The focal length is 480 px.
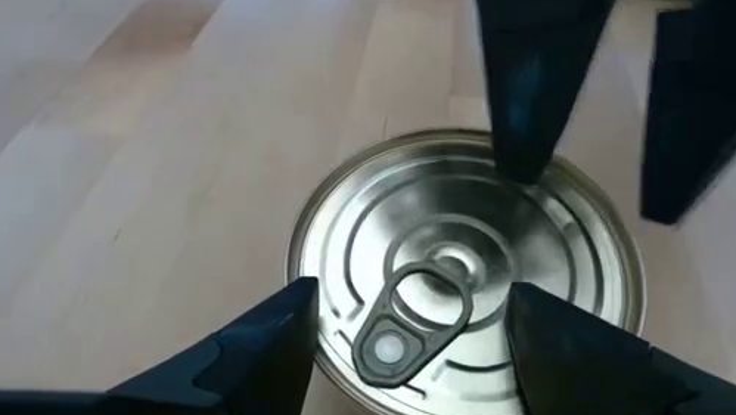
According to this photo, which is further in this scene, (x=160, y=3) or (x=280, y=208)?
(x=160, y=3)

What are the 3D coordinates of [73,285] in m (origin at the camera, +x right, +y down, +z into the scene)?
(-0.088, 0.023, 0.141)

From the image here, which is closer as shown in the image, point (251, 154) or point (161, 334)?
point (161, 334)

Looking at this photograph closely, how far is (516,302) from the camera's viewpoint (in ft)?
0.324

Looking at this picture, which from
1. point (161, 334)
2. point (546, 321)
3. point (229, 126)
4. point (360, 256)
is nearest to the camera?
point (546, 321)

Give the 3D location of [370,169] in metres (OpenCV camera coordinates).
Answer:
(0.001, -0.010, 0.123)

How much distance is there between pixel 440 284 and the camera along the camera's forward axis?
10.7 centimetres

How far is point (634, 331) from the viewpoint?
10.0 cm

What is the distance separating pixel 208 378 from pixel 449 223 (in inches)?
2.75

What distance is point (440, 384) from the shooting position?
3.74 inches

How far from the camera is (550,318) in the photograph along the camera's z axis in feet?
0.281

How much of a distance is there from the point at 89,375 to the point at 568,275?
125mm

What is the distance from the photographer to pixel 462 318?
0.331 feet

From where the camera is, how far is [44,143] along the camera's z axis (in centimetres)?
17.4

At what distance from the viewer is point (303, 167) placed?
169 mm

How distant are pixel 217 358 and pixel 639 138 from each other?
0.175 meters

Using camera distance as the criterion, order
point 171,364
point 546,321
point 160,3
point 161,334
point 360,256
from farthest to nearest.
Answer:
point 160,3, point 161,334, point 360,256, point 546,321, point 171,364

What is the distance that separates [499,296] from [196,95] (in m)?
0.144

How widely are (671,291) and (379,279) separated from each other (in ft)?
0.318

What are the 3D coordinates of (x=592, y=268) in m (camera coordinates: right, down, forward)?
(0.051, 0.014, 0.108)

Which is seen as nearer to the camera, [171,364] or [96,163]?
[171,364]

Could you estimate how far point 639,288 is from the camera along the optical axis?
10.5cm

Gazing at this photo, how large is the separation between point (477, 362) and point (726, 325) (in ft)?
0.299
